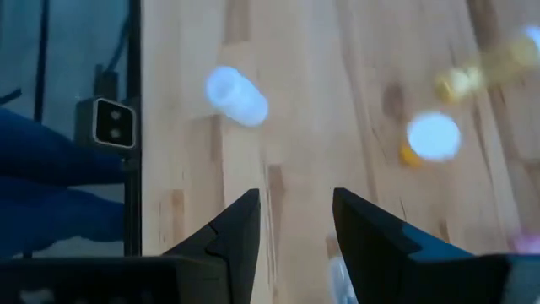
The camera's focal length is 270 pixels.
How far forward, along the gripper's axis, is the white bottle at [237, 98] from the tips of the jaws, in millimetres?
103 mm
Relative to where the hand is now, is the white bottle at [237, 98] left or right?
left
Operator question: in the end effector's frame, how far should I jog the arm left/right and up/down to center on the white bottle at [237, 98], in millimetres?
38 mm left, 23 mm up
